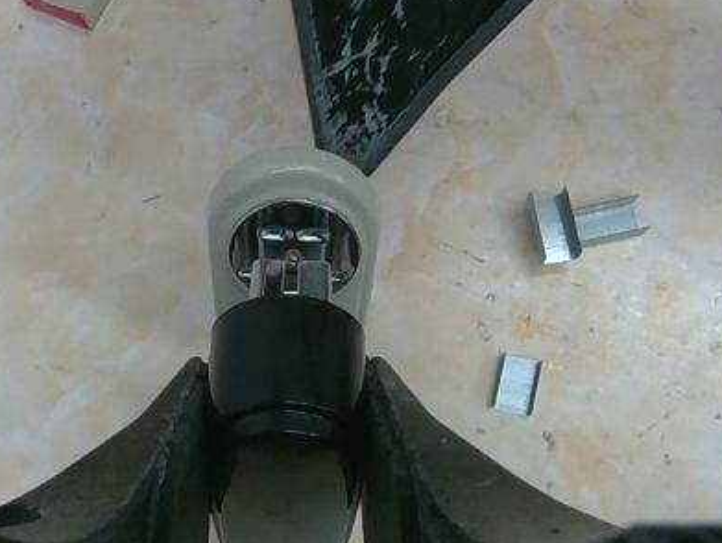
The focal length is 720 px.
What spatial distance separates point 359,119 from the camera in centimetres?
14.5

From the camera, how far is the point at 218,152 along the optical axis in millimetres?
289

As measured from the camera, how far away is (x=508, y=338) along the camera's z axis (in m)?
0.261

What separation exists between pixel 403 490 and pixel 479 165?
20.9 cm

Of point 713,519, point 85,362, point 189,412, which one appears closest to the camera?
point 713,519

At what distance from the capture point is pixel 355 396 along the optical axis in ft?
0.386

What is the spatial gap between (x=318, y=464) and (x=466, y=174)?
0.605ft

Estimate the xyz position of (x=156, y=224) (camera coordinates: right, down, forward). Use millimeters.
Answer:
(-82, -19, 281)

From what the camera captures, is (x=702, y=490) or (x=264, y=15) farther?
(x=264, y=15)

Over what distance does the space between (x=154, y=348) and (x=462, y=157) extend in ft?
0.453

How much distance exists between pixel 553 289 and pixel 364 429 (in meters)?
0.158

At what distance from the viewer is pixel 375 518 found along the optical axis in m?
0.109

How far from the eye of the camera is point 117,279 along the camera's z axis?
0.276 metres

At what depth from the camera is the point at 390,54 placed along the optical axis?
0.137 m

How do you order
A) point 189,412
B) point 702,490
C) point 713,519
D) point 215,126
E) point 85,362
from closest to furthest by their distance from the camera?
point 713,519
point 189,412
point 702,490
point 85,362
point 215,126

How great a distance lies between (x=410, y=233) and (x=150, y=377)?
112 millimetres

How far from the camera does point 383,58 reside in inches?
5.42

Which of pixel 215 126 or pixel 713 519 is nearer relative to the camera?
pixel 713 519

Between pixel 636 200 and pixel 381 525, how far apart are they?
20.4 centimetres

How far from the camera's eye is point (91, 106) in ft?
0.980

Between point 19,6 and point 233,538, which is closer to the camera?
point 233,538

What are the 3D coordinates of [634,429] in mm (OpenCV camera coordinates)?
(91, 53, 250)

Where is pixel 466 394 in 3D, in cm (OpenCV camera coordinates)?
(3.6, 4.3, 25.6)
